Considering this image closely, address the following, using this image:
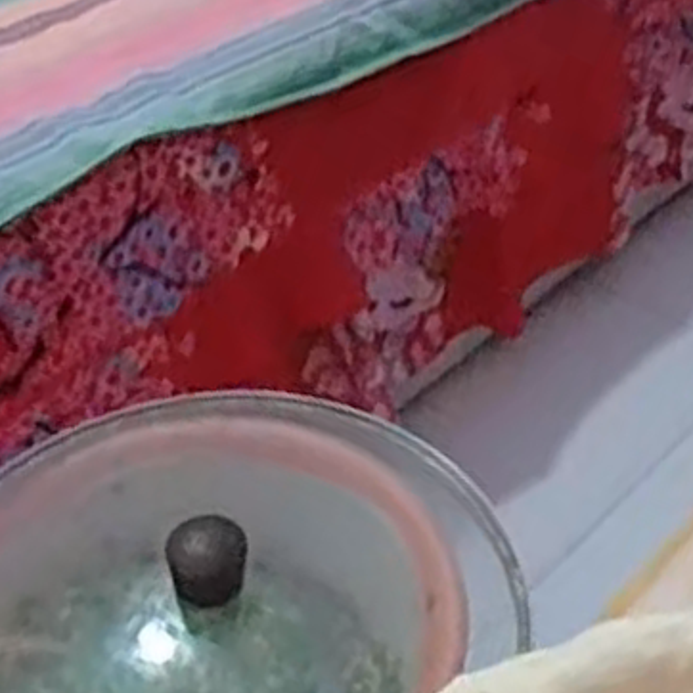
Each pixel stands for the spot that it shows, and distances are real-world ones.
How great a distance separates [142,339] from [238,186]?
0.471ft

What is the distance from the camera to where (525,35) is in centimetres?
121.1

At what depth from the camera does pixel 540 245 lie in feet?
4.442

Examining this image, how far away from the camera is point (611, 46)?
1318mm

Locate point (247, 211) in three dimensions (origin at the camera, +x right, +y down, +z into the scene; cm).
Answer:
(-8.0, -11.1, 105.3)

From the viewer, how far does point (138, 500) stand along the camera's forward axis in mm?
792

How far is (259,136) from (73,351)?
0.222 m

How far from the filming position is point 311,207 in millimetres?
1102

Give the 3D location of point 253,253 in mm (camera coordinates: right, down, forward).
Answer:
(-76, -78, 1072)

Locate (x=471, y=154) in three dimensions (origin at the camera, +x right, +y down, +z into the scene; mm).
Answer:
(121, -186, 1218)

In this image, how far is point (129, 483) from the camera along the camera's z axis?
0.789 metres

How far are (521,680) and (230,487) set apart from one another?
1.236 feet

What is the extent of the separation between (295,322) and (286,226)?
0.095 metres

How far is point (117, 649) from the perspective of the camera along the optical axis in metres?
0.716

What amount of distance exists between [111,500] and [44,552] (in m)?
0.048

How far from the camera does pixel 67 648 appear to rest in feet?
2.399

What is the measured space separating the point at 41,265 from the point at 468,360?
607mm

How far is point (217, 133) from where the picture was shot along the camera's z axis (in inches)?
39.18
